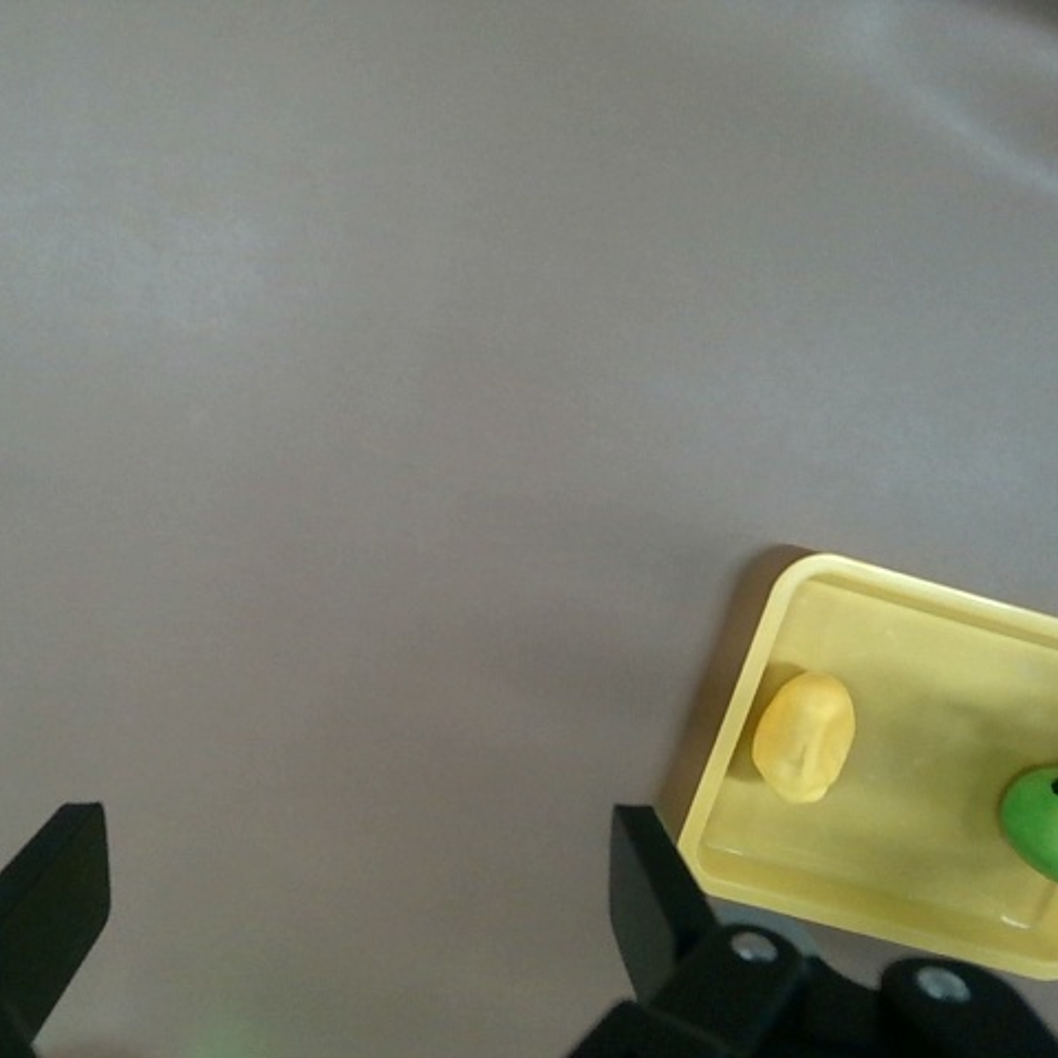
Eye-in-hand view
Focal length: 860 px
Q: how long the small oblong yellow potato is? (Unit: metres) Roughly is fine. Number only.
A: 0.09
